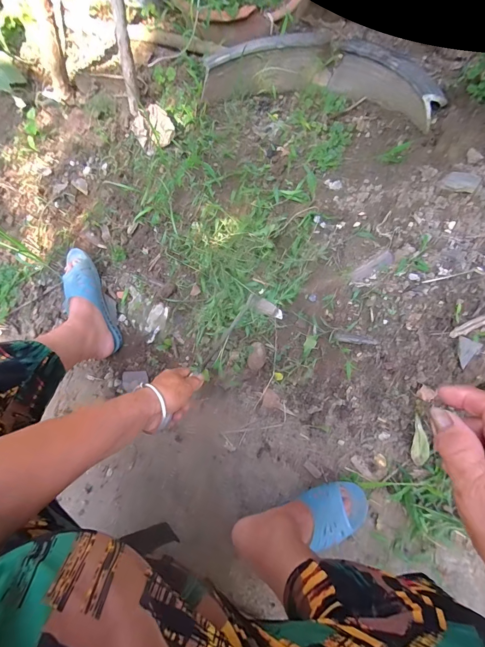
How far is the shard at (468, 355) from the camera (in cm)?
56.1
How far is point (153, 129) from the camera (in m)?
0.806
